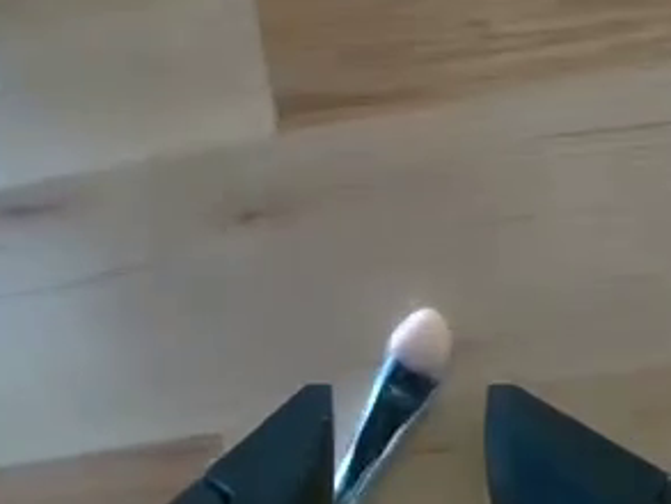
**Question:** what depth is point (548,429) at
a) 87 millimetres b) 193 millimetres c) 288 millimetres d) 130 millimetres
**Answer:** a) 87 millimetres

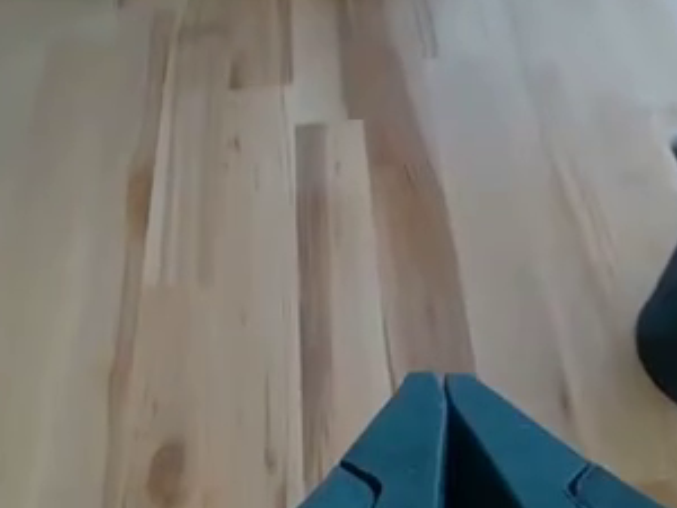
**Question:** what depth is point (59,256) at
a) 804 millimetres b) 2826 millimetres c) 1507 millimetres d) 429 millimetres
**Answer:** d) 429 millimetres

